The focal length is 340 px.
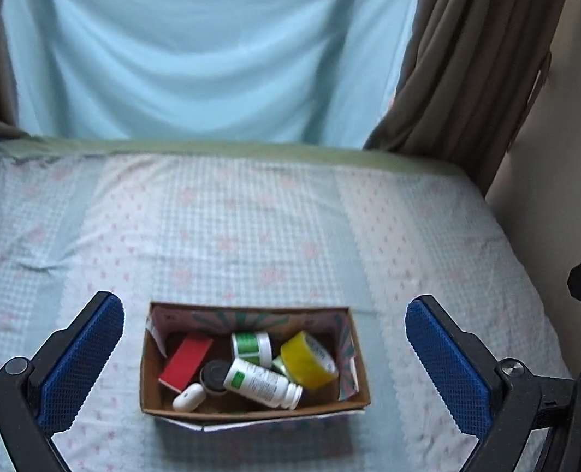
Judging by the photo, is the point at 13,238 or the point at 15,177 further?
the point at 15,177

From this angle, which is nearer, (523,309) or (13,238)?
(13,238)

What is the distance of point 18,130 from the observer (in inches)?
31.54

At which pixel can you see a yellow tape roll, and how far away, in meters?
(308, 359), 0.465 meters

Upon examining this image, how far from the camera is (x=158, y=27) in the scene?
0.779 meters

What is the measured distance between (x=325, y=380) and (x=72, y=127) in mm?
1140

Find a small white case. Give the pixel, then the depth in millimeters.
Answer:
(188, 397), 439 millimeters

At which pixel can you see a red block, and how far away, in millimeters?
(187,360), 476 millimeters

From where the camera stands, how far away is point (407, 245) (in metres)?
0.762

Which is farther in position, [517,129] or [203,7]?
[517,129]

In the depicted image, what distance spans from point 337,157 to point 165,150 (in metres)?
0.468

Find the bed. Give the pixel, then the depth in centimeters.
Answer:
(266,221), 73.3 centimeters

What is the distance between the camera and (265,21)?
2.697ft

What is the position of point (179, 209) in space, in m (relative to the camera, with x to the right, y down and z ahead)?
(-0.244, -0.055, 0.711)

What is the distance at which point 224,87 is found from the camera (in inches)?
38.10

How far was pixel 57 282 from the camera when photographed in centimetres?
53.4

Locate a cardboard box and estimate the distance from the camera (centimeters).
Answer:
(354, 404), 43.3 centimeters

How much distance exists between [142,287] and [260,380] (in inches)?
11.46

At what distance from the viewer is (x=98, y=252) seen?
0.599m

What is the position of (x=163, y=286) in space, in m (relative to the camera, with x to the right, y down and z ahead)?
(-0.233, 0.097, 0.590)

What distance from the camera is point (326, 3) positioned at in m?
0.799

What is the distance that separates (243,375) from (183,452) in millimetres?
168
